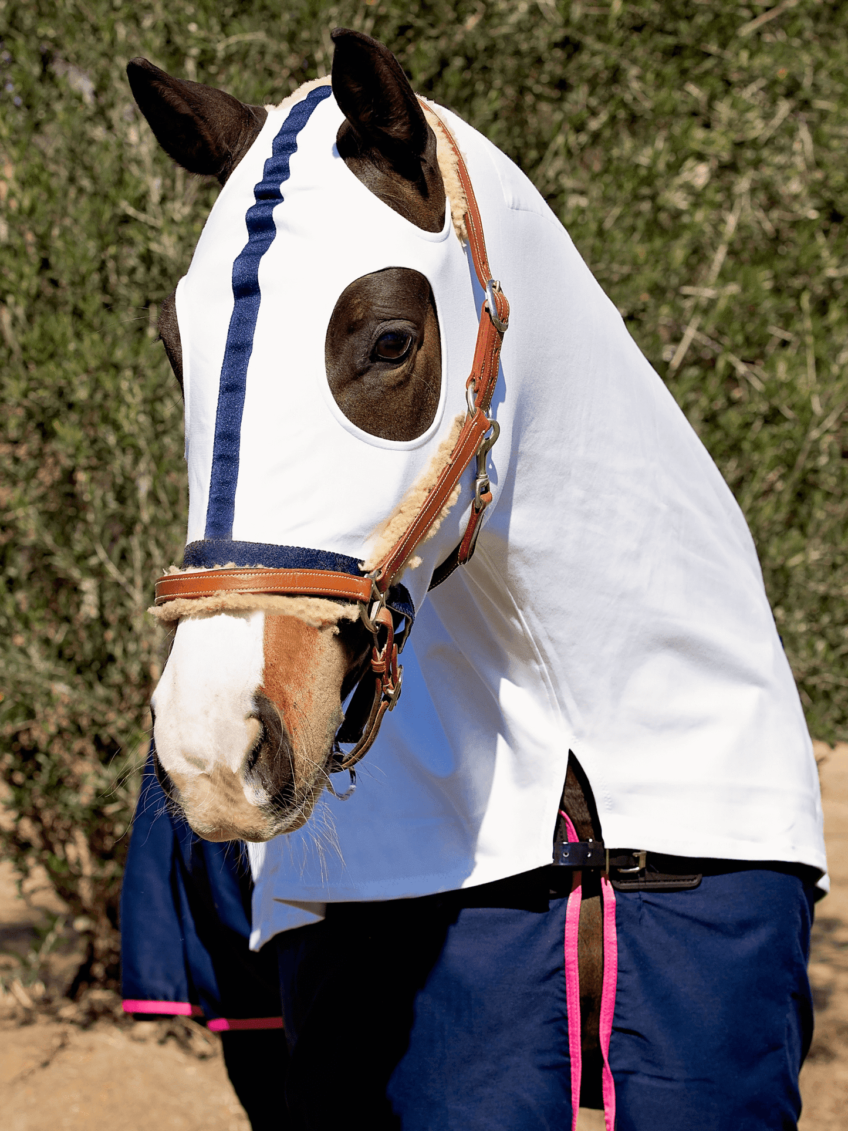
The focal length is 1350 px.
The real-world width of the white lycra hood at pixel 544,579 is close to 23 inches.
The picture puts the white lycra hood at pixel 544,579 at a depth of 49 inches.
The leather halter has a depth from the camera of 43 inches.
